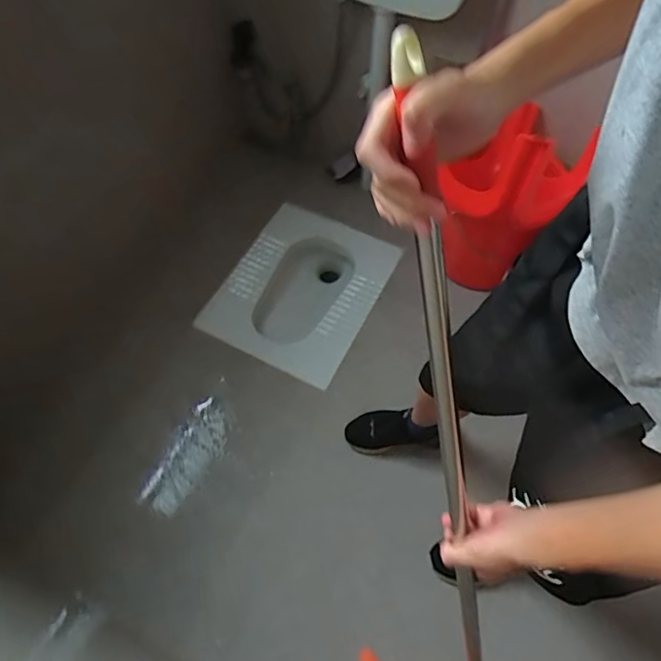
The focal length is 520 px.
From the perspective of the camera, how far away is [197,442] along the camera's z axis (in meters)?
1.408

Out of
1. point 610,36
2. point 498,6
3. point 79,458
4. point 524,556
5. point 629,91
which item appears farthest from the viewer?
point 79,458

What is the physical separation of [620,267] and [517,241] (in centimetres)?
104.8

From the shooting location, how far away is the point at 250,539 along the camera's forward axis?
138.1cm

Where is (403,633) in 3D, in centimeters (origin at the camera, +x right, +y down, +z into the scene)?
(17.0, 70.3, 121.8)

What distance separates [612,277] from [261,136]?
1.694 meters

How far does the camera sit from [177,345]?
6.665 ft

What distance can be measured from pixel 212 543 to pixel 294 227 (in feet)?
3.240

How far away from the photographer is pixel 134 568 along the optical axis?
4.293ft

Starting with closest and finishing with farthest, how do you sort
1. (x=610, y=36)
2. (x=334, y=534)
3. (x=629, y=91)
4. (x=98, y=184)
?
1. (x=629, y=91)
2. (x=610, y=36)
3. (x=334, y=534)
4. (x=98, y=184)

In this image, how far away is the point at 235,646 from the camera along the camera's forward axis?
48.77 inches

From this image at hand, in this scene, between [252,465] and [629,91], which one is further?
[252,465]

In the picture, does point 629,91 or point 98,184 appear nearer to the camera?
point 629,91

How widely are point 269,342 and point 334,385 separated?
0.881 ft

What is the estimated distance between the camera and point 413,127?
1.145 ft

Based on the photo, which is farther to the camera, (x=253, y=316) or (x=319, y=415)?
(x=253, y=316)

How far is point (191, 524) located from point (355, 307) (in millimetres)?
778

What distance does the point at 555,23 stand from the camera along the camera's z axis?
381mm

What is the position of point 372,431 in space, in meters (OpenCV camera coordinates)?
(0.110, 0.262, 1.350)

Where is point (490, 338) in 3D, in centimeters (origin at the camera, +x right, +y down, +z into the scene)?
(21.0, 1.0, 68.1)

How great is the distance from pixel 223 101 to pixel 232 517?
4.315ft

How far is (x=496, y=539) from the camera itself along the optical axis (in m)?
0.541

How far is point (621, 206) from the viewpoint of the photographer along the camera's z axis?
0.347 meters
